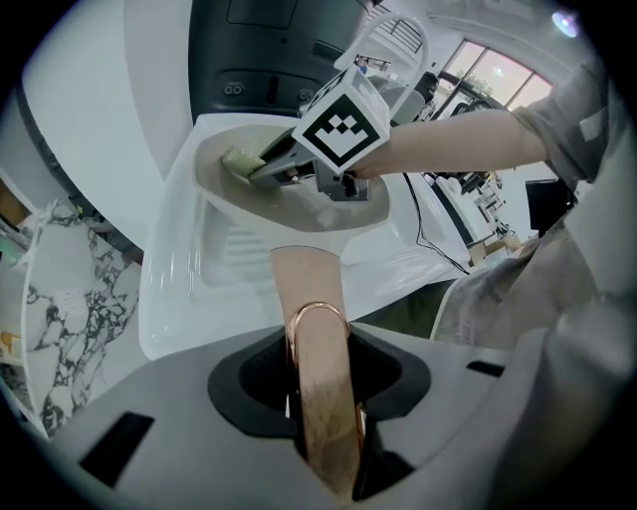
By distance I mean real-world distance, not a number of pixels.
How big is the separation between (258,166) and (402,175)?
0.463 meters

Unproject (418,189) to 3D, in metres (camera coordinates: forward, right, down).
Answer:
(0.423, 0.333, -0.208)

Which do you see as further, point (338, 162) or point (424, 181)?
point (424, 181)

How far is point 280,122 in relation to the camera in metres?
0.294

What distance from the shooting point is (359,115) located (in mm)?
96

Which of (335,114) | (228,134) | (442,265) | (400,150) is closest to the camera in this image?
(335,114)

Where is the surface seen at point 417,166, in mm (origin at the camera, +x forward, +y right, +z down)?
(143, 116, -100)

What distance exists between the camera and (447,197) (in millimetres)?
633

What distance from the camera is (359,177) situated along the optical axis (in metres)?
0.192

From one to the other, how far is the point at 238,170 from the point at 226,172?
0.021m

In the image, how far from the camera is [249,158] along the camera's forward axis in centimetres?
18.3

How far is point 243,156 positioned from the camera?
179mm

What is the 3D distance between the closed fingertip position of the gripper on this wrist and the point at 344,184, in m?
0.177

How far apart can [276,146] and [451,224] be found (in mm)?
525

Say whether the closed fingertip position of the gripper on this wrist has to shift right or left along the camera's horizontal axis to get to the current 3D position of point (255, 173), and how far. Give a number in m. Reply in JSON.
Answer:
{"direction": "left", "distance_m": 0.098}

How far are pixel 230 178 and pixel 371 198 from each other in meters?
0.228

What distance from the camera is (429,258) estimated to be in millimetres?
312

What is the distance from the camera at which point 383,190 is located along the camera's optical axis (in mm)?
220

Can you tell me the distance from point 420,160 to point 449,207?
2.554ft

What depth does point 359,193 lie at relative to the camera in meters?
0.211

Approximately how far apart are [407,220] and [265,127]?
0.422 m

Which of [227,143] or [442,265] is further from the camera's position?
[442,265]

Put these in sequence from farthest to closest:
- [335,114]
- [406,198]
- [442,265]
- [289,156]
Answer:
1. [406,198]
2. [442,265]
3. [289,156]
4. [335,114]

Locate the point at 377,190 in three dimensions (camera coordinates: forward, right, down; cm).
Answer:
(22.7, 9.8, -10.1)

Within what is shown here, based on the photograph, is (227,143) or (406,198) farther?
(406,198)

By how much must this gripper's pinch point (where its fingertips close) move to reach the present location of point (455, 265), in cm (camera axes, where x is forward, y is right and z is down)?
(21.3, 36.4, -1.8)
